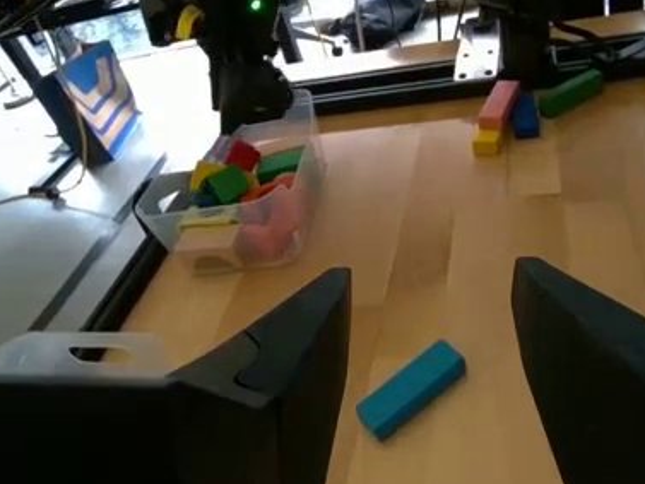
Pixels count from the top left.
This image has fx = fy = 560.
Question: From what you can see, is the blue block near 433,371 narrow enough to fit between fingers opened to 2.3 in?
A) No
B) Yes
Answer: B

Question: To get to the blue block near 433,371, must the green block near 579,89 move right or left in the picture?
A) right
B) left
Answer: B

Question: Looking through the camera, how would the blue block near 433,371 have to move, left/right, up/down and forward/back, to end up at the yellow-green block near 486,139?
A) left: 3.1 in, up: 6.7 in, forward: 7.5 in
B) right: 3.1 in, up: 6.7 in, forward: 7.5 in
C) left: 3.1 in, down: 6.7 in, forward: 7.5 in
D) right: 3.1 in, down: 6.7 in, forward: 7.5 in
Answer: B

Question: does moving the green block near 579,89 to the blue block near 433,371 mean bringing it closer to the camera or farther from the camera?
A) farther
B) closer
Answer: B

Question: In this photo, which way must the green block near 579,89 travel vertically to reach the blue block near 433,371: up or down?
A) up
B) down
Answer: B

